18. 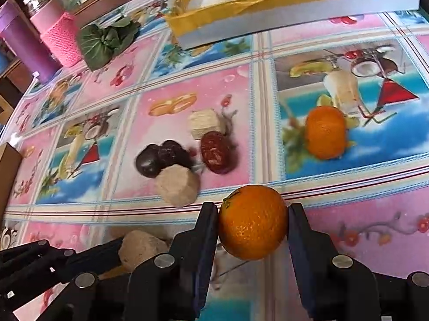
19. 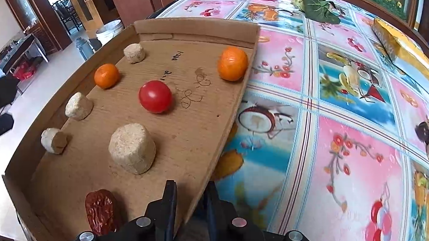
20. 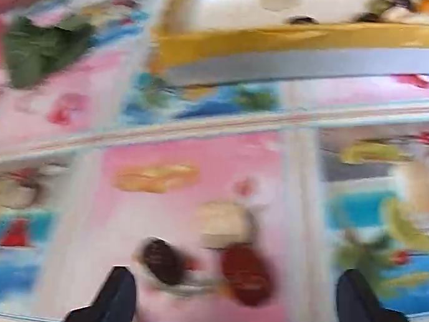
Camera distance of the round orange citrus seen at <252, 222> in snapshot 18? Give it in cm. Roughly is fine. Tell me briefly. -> Around 11 cm.
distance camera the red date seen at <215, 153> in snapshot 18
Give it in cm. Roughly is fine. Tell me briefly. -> 18 cm, roughly.
